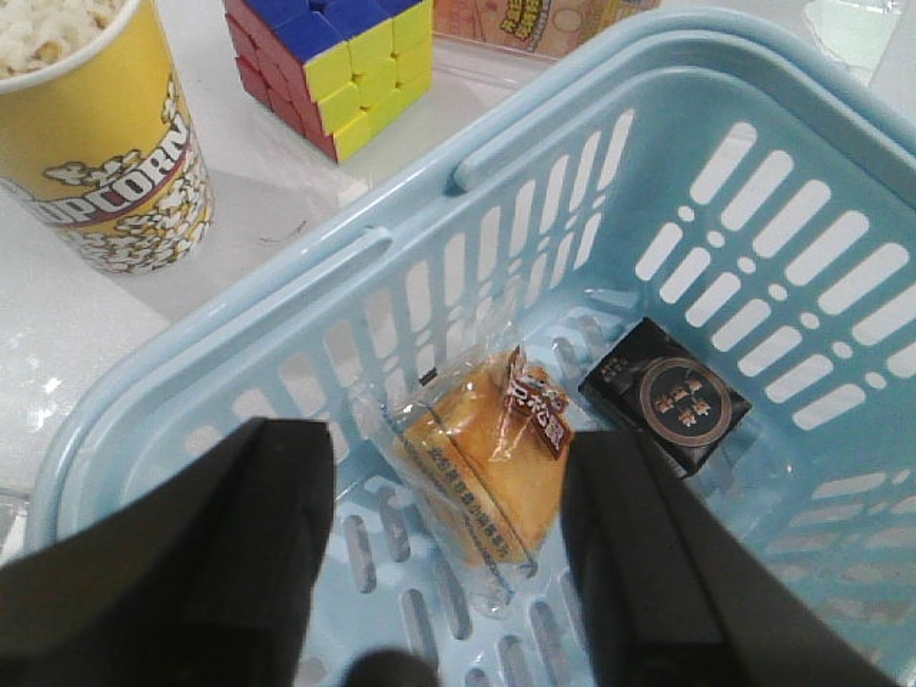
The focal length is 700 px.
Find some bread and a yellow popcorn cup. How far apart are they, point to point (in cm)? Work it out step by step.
Bread: pixel (484, 457), depth ~ 32.0 cm
Yellow popcorn cup: pixel (100, 150), depth ~ 31.2 cm
Offset in the image plane ~ 21.8 cm
Depth offset = 32.0 - 31.2 = 0.8 cm
Straight-line distance = sqrt(offset in the image plane**2 + depth offset**2) = sqrt(21.8**2 + 0.8**2) = 21.8 cm
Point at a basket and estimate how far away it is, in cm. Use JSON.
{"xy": [692, 175], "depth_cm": 33.1}
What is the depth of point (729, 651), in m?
0.069
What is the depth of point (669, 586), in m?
0.078
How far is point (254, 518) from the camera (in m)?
0.092
